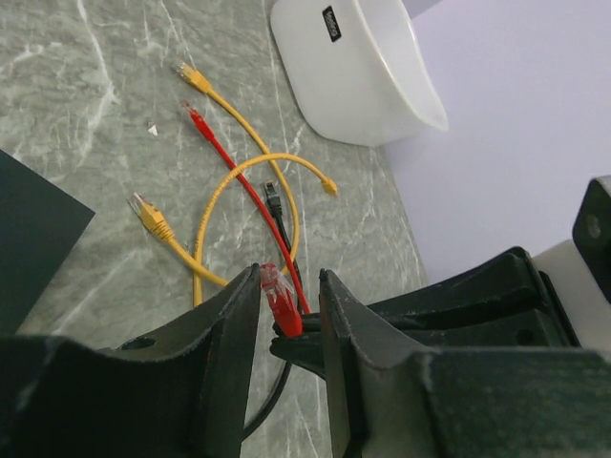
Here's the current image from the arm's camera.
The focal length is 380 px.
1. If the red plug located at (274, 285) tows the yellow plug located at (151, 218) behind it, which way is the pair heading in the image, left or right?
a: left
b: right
b
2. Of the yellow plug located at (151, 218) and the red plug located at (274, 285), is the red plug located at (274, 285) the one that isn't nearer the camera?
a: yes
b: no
b
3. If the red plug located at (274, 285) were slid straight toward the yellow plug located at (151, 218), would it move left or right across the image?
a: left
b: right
a
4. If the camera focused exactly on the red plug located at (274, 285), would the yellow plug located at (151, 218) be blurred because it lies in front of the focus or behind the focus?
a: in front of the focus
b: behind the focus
b
